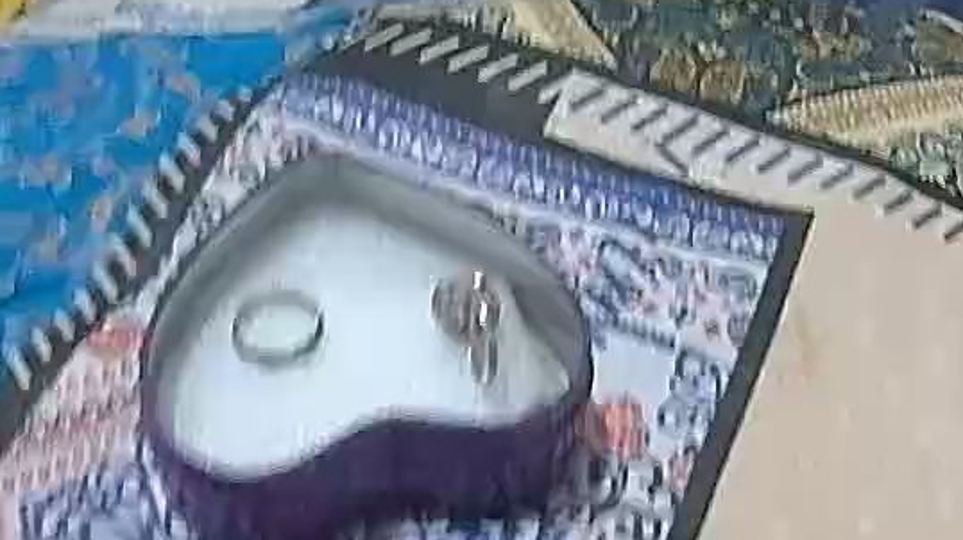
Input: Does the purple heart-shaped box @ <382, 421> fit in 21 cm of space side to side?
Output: yes
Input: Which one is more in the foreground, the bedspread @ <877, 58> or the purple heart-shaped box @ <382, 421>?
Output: the purple heart-shaped box
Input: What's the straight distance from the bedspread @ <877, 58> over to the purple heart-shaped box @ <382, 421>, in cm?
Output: 23.5 cm
